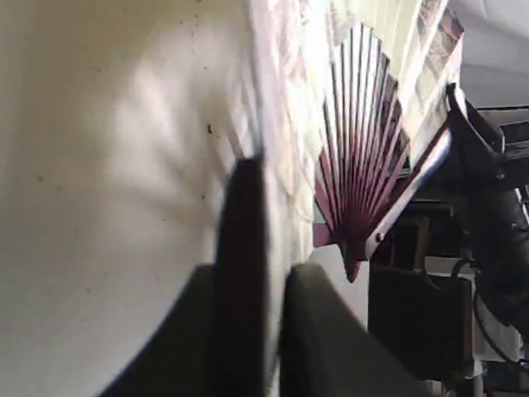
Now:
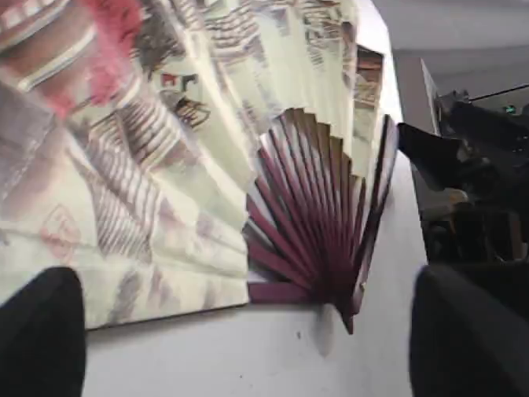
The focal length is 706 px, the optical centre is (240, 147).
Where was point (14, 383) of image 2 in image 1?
on the gripper
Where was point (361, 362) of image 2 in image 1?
hidden
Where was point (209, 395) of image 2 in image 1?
hidden
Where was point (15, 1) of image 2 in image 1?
out of view
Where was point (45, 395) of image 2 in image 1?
on the gripper
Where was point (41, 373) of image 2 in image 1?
on the gripper
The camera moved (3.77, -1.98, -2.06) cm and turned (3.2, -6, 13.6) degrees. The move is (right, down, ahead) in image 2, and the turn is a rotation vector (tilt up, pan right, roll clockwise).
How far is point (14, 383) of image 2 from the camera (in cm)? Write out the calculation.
In image 1: it moves with the camera, so can't triangulate
Depth by eye ≈ 8.8 cm
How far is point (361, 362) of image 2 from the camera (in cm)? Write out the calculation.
In image 1: hidden, so can't triangulate
Depth by eye ≈ 47.6 cm
